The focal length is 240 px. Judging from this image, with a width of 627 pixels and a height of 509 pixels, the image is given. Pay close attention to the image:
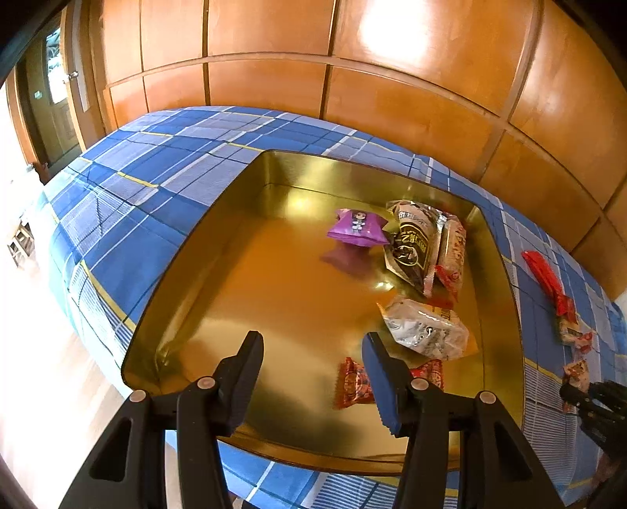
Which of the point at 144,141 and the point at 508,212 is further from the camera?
the point at 144,141

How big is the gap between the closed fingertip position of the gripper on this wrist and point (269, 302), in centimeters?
7.8

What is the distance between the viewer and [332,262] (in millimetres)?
231

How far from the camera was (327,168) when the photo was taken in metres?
0.263

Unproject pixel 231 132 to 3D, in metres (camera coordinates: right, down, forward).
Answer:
(-0.159, -0.280, 0.400)

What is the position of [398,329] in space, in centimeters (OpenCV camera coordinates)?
(6.1, 3.9, 15.8)

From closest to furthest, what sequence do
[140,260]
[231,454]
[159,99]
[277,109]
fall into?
[231,454] → [140,260] → [277,109] → [159,99]

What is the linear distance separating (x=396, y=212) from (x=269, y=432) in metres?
0.238

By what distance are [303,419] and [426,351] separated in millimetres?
101

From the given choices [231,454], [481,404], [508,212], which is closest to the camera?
[481,404]

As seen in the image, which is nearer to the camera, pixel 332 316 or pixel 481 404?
pixel 481 404

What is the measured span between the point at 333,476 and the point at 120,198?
42.8cm

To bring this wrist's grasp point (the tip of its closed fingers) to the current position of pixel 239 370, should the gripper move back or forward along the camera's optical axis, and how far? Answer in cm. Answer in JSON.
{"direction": "back", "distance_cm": 4.8}

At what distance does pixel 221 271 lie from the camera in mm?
211

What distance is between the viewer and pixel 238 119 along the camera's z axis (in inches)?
17.62

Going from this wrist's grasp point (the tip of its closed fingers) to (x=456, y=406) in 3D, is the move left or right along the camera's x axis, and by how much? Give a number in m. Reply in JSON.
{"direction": "right", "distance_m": 0.052}

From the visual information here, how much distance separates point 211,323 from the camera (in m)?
0.181

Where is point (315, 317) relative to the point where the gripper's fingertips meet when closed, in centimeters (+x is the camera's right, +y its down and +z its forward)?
(0.3, 0.1, 6.5)

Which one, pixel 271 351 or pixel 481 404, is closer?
pixel 481 404

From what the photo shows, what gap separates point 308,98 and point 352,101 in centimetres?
10.7

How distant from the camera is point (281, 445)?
13.3cm

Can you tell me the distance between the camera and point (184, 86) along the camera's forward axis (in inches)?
20.36

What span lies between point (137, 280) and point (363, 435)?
0.799 ft

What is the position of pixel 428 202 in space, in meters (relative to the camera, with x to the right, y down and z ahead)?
(0.143, -0.087, 0.261)

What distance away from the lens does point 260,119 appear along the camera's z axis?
0.450 m

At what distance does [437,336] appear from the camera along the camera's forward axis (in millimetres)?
148

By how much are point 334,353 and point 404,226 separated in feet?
0.461
